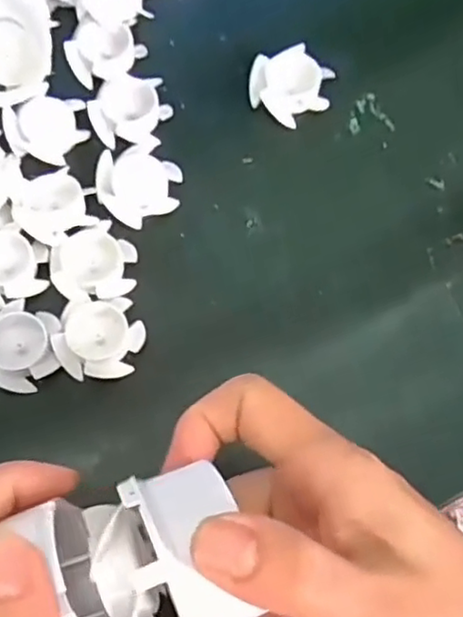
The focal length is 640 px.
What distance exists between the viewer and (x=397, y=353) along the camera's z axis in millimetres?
306

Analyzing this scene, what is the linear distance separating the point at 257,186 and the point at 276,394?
15.8cm

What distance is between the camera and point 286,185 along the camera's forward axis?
0.338m

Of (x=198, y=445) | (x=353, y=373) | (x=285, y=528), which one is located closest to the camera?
(x=285, y=528)

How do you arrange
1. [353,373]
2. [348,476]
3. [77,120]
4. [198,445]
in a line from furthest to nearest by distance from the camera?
[77,120] → [353,373] → [198,445] → [348,476]

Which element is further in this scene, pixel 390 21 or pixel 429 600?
pixel 390 21

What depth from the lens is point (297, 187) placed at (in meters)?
0.338

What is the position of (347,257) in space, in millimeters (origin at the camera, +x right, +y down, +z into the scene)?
(55, -24, 321)

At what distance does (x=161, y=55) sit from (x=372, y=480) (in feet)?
0.888

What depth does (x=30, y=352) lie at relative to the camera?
295 mm

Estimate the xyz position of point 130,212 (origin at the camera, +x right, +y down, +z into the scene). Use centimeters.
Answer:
(-5.0, -4.6, 32.1)

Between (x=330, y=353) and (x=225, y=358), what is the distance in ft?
0.163

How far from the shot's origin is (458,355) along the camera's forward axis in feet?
1.004

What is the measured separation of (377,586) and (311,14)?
33.2cm

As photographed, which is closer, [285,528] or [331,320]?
[285,528]

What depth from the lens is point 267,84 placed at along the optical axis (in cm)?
34.8

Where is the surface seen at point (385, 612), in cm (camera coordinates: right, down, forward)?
(4.0, 7.9, 16.1)

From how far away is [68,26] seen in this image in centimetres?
36.7

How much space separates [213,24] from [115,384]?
21.5 centimetres

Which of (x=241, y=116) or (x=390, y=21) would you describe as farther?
(x=390, y=21)

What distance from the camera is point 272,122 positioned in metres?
0.351

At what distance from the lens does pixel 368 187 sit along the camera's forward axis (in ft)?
1.120

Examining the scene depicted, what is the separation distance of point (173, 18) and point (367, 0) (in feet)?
0.375
